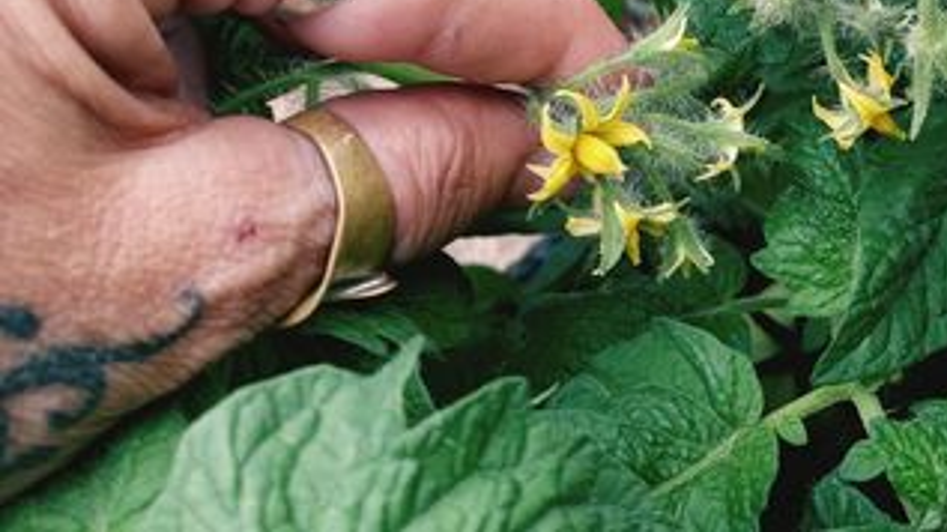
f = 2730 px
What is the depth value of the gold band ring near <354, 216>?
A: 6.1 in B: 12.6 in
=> B
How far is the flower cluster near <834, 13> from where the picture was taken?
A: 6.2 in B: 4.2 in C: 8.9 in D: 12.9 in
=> D
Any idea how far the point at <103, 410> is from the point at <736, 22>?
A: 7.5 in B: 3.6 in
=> B
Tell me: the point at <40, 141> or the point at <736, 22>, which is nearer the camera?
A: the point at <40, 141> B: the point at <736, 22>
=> A
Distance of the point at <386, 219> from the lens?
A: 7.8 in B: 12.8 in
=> B
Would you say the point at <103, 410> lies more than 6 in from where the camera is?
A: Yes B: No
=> A
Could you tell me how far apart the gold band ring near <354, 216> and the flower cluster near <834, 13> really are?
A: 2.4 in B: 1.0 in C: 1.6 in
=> A
